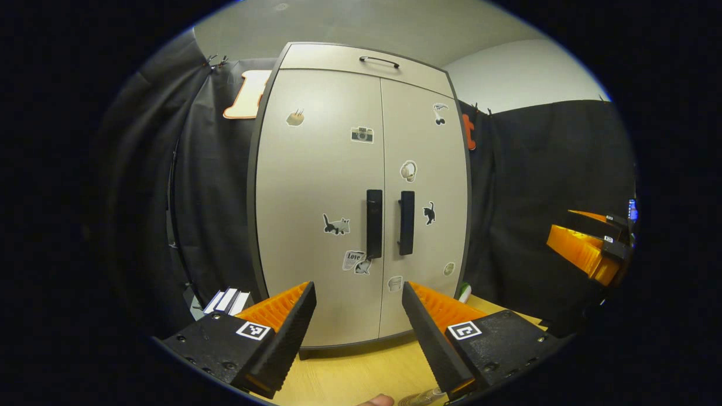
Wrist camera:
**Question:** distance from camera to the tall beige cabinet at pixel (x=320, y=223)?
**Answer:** Roughly 0.338 m

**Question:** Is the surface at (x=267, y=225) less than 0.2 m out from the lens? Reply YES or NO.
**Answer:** NO

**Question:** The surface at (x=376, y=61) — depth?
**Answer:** Roughly 0.361 m

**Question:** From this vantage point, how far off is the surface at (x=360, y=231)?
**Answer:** Roughly 0.361 m

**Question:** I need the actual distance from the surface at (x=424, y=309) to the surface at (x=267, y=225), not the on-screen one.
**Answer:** Roughly 0.298 m

